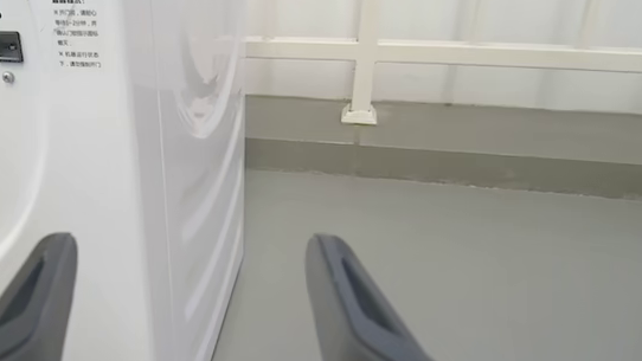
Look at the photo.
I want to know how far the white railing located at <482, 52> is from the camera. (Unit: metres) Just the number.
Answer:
1.103
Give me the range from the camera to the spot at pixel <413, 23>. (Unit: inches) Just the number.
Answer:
45.7
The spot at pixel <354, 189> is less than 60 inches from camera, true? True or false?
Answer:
true
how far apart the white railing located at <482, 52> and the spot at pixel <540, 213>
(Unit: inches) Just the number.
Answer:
11.4
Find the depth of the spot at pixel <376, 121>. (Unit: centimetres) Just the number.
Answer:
118.4
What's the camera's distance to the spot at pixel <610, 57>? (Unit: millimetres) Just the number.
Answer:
1118
